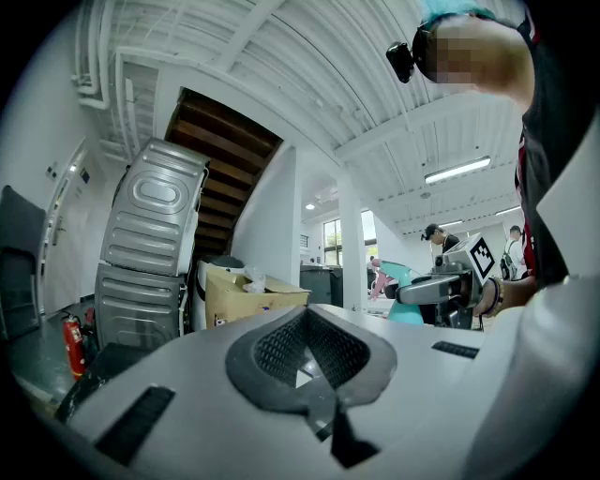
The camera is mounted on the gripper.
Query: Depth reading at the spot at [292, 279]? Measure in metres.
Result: 1.2 m
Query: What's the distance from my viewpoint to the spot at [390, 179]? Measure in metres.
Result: 2.4 m
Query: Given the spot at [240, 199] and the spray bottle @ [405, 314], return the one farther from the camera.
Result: The spot at [240, 199]
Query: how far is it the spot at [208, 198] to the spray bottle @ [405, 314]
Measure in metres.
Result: 2.3 m
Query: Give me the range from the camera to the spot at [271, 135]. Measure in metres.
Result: 1.5 m
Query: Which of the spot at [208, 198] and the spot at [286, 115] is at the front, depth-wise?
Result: The spot at [286, 115]
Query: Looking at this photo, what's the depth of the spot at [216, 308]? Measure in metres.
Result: 0.6 m
